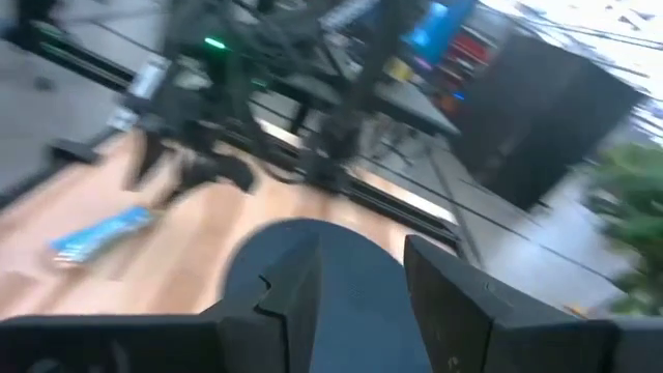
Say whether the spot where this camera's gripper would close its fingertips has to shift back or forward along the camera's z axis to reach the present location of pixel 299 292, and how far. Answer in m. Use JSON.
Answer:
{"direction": "back", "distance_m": 0.040}

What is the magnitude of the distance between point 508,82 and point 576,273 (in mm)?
2296

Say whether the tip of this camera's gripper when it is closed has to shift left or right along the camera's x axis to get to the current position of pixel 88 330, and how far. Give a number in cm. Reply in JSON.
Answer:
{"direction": "left", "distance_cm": 3.6}

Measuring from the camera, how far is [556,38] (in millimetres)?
4149

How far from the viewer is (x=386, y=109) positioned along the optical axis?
43.42 inches

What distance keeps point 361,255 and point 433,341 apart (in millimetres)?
534

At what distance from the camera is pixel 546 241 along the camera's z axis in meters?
3.889

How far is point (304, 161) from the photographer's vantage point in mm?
725

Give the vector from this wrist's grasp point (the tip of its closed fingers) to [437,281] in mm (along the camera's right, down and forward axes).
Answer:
(14, 3, -29)

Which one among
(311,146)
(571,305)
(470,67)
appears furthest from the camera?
(470,67)

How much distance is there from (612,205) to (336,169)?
1.543 feet

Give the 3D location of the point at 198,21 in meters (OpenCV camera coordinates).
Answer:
(-0.136, -0.169, 0.337)

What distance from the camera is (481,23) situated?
4.491 meters

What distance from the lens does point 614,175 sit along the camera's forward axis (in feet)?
1.230

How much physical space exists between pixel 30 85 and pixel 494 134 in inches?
166.49

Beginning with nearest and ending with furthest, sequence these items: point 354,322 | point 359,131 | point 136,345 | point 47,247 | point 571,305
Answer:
point 136,345 < point 47,247 < point 354,322 < point 359,131 < point 571,305

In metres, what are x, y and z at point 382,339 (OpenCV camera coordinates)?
(0.070, 0.215, 0.483)

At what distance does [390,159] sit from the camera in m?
3.592

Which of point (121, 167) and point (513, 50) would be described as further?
point (513, 50)

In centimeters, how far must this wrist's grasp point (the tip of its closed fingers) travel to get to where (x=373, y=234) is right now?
58.3

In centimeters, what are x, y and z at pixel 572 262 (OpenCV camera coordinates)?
(269.7, 82.7, 377.8)

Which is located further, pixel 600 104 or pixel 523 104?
pixel 523 104

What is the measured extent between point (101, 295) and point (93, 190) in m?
0.162

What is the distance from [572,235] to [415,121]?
4.582 metres

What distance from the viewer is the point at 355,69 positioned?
0.619 meters

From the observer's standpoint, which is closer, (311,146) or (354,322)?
(354,322)

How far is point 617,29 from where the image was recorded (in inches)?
151.90
